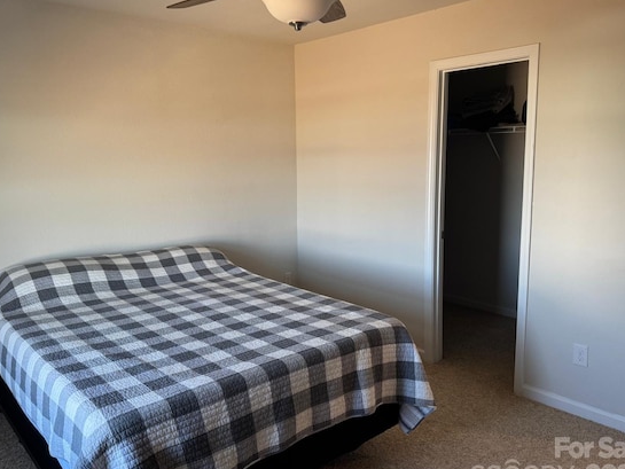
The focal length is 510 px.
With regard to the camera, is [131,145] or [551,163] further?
[131,145]

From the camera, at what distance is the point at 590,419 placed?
2724 mm

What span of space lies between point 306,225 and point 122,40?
1.94 m

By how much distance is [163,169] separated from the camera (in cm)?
343

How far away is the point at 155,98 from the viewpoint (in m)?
3.34

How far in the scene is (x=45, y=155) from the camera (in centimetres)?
295

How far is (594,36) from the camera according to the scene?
8.22 ft

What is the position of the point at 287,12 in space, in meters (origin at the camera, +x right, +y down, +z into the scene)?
(-0.09, -0.78, 1.76)

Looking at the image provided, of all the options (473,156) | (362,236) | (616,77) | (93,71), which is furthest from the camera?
(473,156)

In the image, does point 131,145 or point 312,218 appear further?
point 312,218

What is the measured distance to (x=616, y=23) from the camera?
2.43 metres

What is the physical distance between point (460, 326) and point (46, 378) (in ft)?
10.5

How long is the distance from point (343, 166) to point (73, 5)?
2.04 metres

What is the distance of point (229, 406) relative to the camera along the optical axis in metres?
1.76

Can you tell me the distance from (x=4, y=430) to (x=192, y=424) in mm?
1624

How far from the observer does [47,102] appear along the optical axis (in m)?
2.92

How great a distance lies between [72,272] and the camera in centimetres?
281

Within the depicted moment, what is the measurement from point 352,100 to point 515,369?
2.11 m

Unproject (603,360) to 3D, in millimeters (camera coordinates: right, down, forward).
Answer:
(1509, 653, 2657)

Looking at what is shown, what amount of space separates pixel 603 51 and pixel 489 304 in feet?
8.39

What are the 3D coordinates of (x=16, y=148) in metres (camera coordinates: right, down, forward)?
(-1.67, -0.49, 2.84)

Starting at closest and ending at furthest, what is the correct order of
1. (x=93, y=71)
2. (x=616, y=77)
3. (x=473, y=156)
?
(x=616, y=77), (x=93, y=71), (x=473, y=156)

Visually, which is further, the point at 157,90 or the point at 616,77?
the point at 157,90
